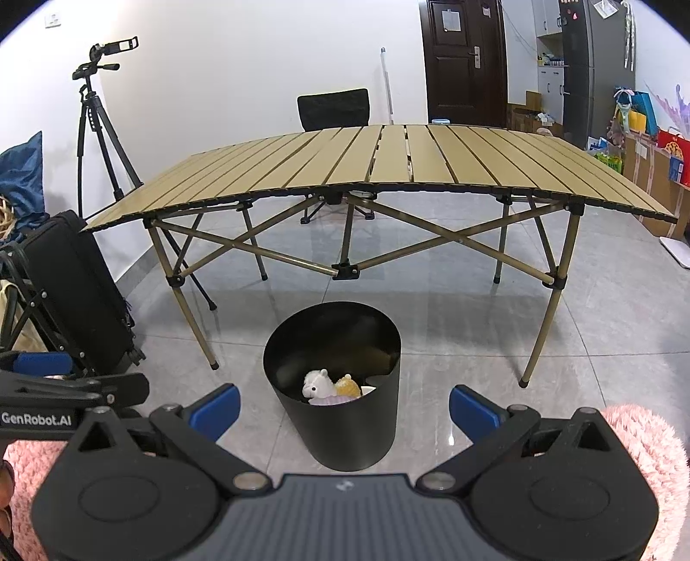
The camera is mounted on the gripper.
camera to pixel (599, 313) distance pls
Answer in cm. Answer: 81.4 cm
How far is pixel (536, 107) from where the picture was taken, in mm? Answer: 2956 mm
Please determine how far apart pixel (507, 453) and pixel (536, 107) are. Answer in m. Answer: 4.610 m
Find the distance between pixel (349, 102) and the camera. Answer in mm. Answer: 1332 mm
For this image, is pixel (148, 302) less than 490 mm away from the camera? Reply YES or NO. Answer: NO
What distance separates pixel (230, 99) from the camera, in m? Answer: 1.737 m
